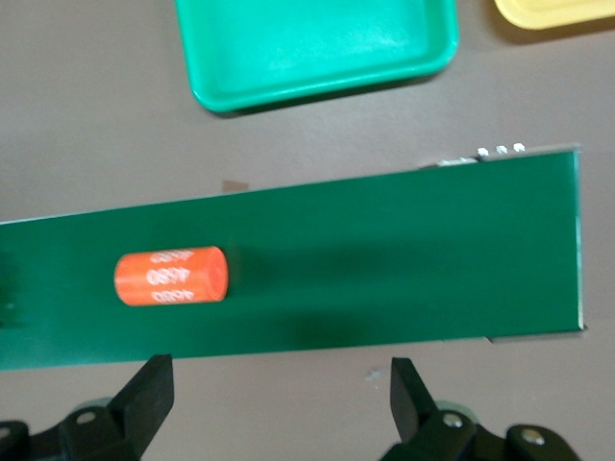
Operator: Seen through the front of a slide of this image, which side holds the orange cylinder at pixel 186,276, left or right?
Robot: Left
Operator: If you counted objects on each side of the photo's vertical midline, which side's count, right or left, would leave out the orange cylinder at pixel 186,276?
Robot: Right
